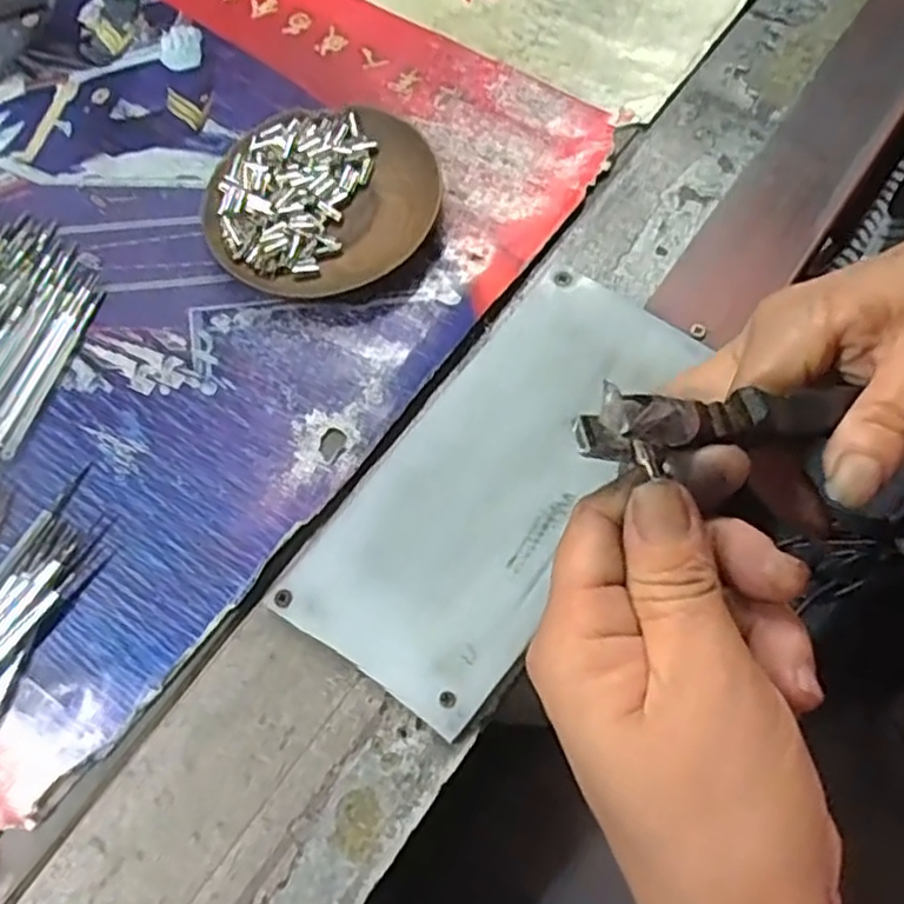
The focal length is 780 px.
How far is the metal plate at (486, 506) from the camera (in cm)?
32.9
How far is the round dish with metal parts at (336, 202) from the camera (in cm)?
39.0
